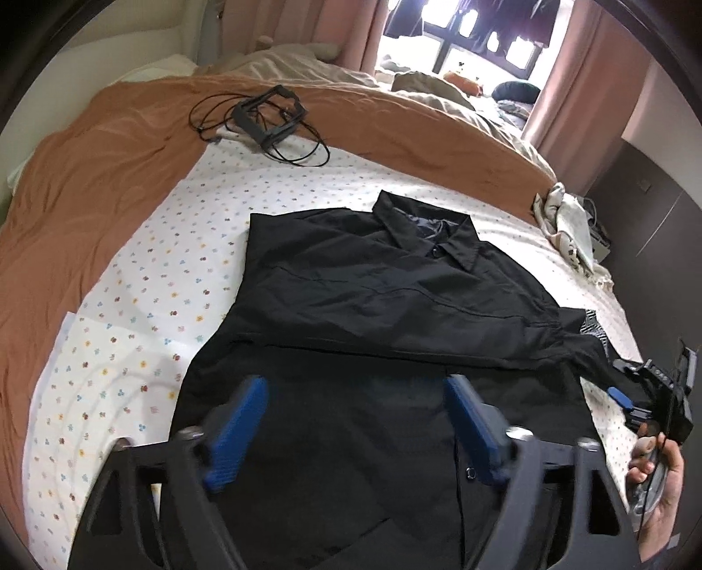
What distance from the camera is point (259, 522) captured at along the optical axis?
0.13 m

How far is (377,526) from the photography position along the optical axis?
15.3 centimetres

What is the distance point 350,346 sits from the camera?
24.3 cm

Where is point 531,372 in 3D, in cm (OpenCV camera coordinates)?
(23.2, 9.0, 28.9)

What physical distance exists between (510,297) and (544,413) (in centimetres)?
19.0

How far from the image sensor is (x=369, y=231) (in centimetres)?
37.7

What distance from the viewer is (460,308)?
328 millimetres

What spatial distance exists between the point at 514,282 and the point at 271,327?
0.40m

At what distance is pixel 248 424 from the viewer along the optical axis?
8.7 centimetres

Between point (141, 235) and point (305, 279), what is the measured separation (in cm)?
25.2

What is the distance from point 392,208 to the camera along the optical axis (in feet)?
1.31

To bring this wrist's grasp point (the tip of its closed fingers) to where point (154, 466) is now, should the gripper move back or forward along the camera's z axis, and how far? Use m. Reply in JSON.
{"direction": "back", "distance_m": 0.079}

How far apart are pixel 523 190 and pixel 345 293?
0.74 meters

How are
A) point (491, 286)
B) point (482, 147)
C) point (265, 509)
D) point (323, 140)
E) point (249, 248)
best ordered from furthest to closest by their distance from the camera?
point (482, 147), point (323, 140), point (491, 286), point (249, 248), point (265, 509)

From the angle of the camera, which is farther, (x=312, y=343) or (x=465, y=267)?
(x=465, y=267)

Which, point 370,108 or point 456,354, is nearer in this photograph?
point 456,354

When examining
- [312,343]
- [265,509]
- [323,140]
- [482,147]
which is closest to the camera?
[265,509]

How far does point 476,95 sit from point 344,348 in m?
2.16

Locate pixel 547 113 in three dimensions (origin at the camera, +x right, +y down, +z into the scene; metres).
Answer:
(1.025, -1.008, 0.869)

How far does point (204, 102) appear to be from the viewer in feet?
1.30

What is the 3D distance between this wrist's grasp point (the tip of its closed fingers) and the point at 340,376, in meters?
0.10

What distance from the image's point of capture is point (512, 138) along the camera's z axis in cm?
65.5

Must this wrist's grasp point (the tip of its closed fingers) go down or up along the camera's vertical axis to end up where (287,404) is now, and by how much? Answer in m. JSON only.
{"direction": "down", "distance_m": 0.045}

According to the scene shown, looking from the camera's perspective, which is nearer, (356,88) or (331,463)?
(331,463)

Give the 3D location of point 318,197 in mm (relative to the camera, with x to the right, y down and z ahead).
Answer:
(-58, -180, 427)

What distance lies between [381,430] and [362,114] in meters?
0.62

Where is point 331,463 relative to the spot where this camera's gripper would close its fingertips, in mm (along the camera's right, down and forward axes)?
(-17, 87, 50)
